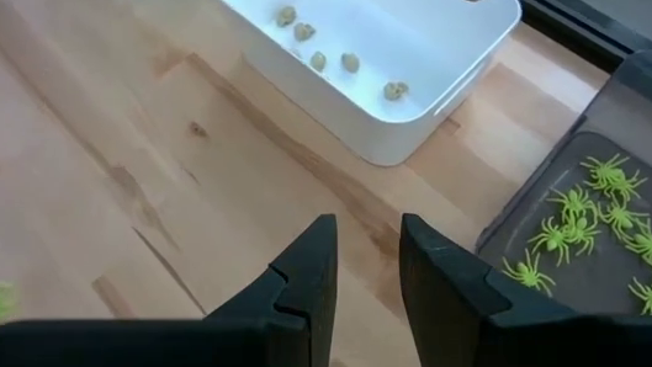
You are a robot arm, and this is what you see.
depth of the surface at (365, 296):
268 mm.
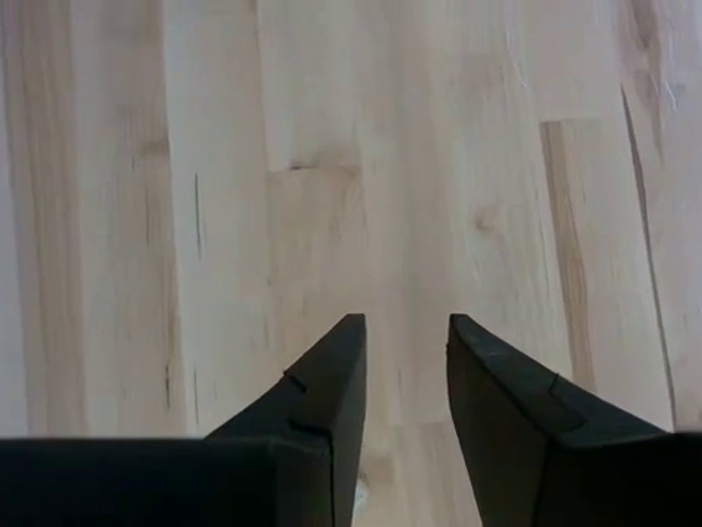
depth of the surface at (92, 107):
230 mm.
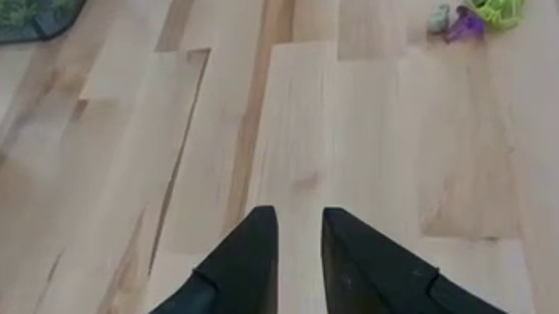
depth of the surface at (471, 148):
273 mm.
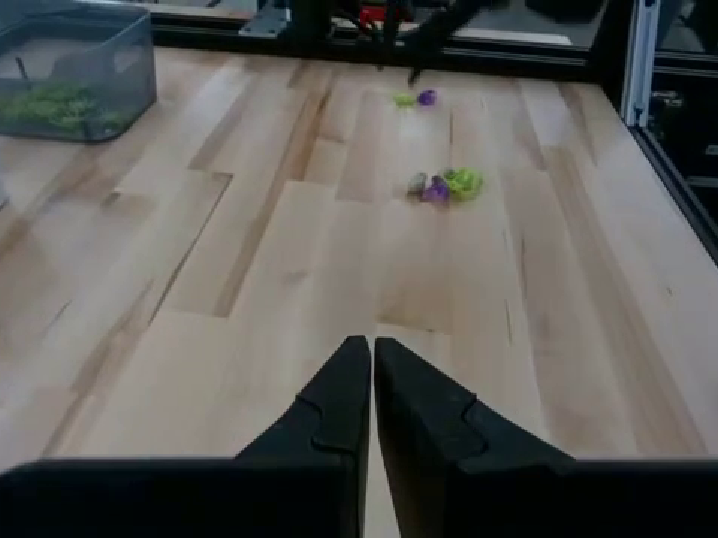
depth of the surface at (640, 314):
311 mm.
